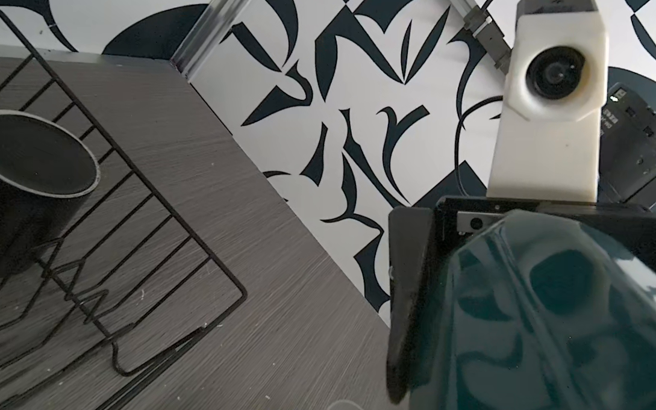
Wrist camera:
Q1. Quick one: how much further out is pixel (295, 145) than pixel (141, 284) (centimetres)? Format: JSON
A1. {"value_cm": 37.6}

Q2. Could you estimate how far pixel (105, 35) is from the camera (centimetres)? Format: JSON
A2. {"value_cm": 72.6}

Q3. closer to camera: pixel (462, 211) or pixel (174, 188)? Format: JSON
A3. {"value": "pixel (462, 211)"}

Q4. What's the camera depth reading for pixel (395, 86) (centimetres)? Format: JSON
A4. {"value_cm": 75.1}

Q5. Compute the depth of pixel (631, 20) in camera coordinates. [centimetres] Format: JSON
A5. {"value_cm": 56.9}

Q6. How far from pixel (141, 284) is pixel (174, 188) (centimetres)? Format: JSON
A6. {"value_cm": 19.5}

